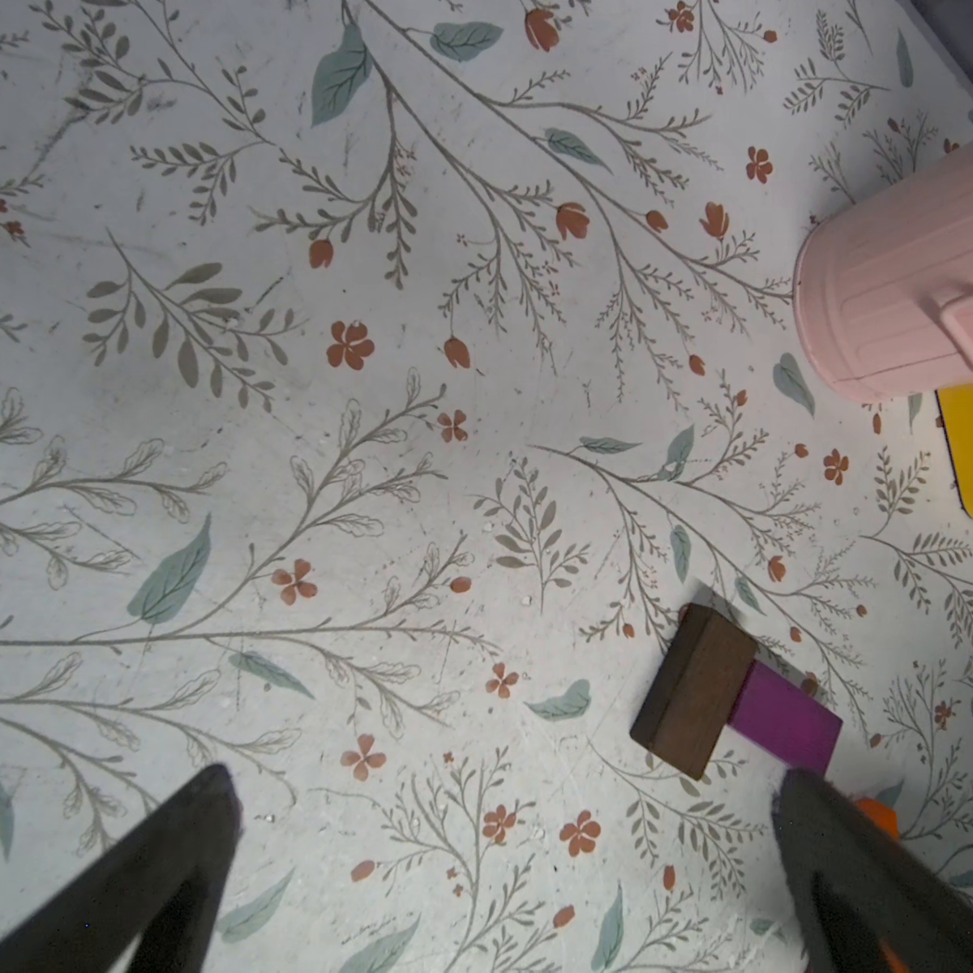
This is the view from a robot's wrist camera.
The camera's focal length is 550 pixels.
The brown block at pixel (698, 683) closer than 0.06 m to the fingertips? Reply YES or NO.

NO

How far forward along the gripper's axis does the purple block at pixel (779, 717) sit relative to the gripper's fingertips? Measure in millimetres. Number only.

107

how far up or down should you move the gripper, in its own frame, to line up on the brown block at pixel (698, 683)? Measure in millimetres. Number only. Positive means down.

79

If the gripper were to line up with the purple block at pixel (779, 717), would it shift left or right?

right

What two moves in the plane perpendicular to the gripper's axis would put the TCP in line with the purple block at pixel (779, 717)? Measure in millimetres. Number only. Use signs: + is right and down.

(117, 103)

